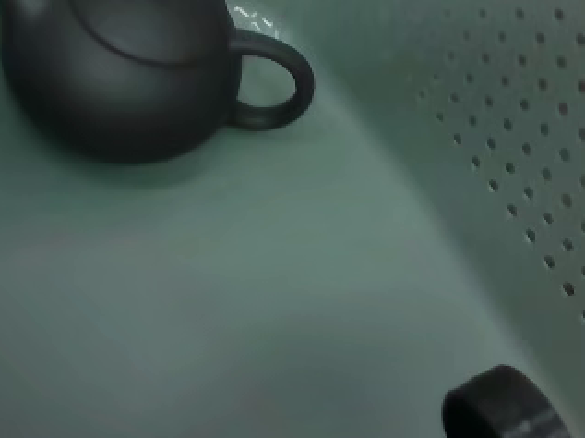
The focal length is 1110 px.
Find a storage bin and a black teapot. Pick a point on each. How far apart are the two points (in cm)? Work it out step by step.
Storage bin: at (17, 355), depth ≈ 31.1 cm
Black teapot: at (124, 48), depth ≈ 34.3 cm
Gap across the image ≈ 9.2 cm
Depth gap = 34.3 − 31.1 = 3.2 cm
Straight-line distance = √(gap across the image² + depth gap²) = √(9.2² + 3.2²) = 9.7 cm
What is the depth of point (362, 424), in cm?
32.9
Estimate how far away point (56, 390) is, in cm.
30.8
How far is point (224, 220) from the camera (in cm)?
36.0
